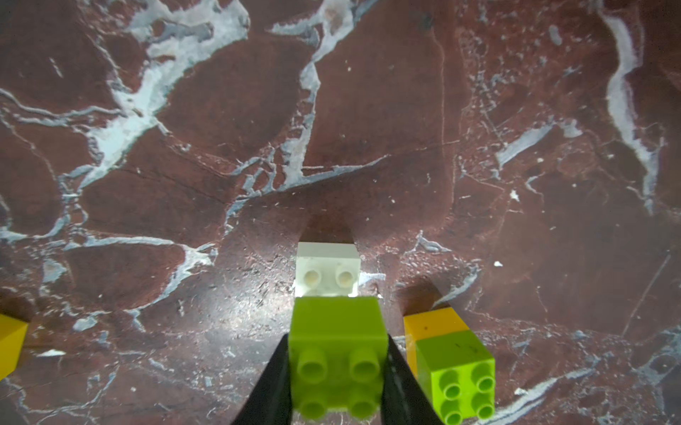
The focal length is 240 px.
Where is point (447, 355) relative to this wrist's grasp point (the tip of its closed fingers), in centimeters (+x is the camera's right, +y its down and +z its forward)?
(5.6, 1.9, 2.6)

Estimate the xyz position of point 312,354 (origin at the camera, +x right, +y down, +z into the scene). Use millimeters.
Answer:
(-7, 41, 72)

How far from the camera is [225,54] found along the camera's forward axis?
0.361 feet

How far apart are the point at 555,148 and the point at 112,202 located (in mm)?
239

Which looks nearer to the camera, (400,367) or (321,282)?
(400,367)

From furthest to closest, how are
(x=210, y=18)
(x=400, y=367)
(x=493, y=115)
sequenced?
(x=493, y=115), (x=210, y=18), (x=400, y=367)

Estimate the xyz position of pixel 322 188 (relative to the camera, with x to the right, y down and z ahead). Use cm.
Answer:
(-0.7, -1.0, 12.8)

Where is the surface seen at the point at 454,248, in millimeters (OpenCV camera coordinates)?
(71, 22, 143)

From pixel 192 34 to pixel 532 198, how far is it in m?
0.19

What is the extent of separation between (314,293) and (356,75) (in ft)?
0.34

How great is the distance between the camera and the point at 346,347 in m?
0.07

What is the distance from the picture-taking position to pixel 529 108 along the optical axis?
0.13 metres

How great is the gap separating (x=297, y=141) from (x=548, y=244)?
162 mm

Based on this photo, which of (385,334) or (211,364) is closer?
(385,334)

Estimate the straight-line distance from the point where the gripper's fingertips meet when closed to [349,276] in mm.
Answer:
31

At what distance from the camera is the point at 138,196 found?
0.398 ft

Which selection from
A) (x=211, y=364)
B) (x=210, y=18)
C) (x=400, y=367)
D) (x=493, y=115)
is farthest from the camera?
(x=211, y=364)

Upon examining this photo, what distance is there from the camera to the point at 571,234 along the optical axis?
14.7cm

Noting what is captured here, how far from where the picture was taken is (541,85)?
0.410 feet

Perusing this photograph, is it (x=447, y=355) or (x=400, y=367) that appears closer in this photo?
(x=400, y=367)

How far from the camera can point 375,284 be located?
0.472ft

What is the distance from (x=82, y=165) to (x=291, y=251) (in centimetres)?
10.9

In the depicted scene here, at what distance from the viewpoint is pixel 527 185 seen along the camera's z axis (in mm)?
137

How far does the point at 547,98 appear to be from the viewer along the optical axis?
0.13 m

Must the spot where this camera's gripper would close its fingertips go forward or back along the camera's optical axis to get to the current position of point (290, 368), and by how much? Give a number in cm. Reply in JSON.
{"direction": "back", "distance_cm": 2.0}

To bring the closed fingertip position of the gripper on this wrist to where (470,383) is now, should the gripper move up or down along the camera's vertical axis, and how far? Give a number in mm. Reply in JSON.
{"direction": "down", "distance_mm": 30}

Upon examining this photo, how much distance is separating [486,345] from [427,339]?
6.2 centimetres
